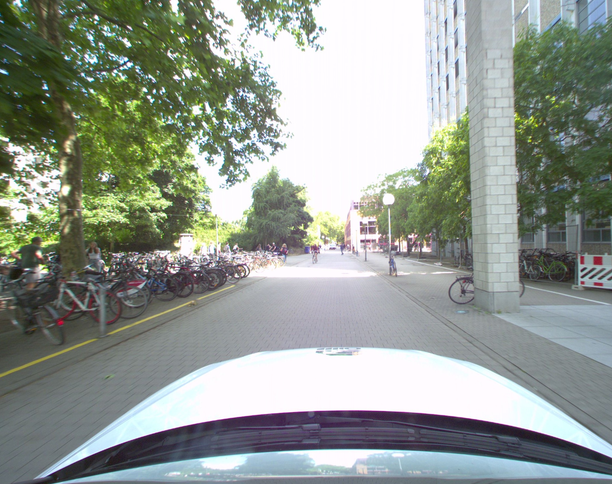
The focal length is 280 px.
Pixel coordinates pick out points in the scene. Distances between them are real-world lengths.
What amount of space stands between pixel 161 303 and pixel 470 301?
321 inches

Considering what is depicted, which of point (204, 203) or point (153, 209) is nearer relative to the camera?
point (153, 209)

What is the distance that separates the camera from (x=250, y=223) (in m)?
37.6

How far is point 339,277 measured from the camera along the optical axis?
43.8 feet

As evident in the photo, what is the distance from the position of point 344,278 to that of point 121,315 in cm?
873

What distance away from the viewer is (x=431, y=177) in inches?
503

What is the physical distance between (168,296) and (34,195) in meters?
7.57

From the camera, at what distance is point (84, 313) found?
239 inches

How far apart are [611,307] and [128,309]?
11.1m

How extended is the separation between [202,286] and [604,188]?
11.3m

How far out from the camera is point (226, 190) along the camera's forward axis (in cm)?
1024

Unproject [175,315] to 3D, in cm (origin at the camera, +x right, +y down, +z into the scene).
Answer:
(-285, 161, 647)

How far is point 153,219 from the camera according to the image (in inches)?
941

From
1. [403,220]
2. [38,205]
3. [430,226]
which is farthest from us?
[403,220]

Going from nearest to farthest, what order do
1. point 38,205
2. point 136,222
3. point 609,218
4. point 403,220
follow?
1. point 609,218
2. point 38,205
3. point 136,222
4. point 403,220

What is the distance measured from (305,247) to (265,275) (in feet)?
124

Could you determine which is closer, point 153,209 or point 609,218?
point 609,218

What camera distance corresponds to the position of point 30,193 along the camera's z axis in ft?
38.4

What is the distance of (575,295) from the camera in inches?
263

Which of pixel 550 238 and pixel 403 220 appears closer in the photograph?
pixel 550 238

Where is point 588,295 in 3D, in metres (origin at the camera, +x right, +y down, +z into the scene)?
(7.60, 1.42, 6.62)

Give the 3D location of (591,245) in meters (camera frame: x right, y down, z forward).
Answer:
(16.51, 0.17, 14.20)

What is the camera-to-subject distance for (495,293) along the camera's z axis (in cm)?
538
